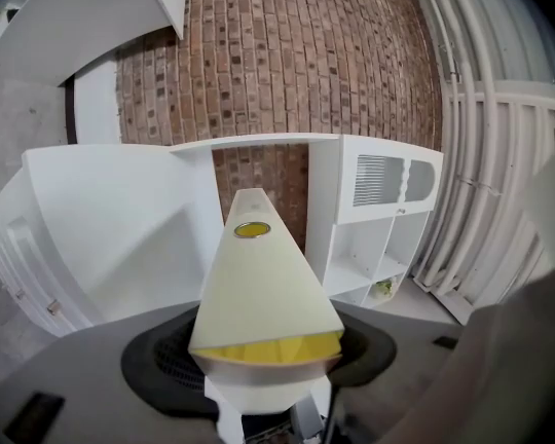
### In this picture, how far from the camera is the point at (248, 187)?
About 75.2 cm

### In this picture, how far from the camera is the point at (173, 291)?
About 35.0 cm

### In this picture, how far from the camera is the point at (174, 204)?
About 40.0 cm

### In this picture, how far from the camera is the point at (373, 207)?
About 55.6 cm

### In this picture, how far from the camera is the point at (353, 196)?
About 51.8 cm

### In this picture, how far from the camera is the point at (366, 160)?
About 48.0 cm

